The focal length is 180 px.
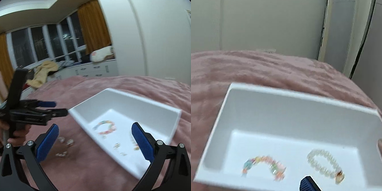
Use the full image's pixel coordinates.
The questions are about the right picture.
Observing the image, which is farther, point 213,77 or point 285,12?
point 285,12

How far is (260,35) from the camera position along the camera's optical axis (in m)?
1.25

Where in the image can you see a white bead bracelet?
(324, 166)

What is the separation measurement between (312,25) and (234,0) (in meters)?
0.65

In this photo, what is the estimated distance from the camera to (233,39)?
116.3 centimetres

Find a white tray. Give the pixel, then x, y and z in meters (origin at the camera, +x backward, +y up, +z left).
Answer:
[293, 99], at (-0.292, -0.006, -0.011)

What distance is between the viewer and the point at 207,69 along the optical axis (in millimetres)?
462

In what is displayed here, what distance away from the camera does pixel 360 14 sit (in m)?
1.49

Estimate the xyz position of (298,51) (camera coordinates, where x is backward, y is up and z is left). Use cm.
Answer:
(-147.6, 37.3, -11.5)

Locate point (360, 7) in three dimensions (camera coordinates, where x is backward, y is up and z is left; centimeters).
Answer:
(-143.9, 86.9, -76.3)

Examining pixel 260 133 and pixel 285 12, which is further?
pixel 285 12

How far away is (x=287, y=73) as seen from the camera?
0.53 metres

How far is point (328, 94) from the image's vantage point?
479 mm

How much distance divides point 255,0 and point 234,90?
103.4cm

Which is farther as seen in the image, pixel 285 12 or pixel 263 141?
pixel 285 12

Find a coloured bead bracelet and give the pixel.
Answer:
(264,164)

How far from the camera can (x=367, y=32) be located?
5.307 feet

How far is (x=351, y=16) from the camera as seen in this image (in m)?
1.49

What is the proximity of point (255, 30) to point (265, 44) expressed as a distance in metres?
0.15

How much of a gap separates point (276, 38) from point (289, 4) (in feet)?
0.98
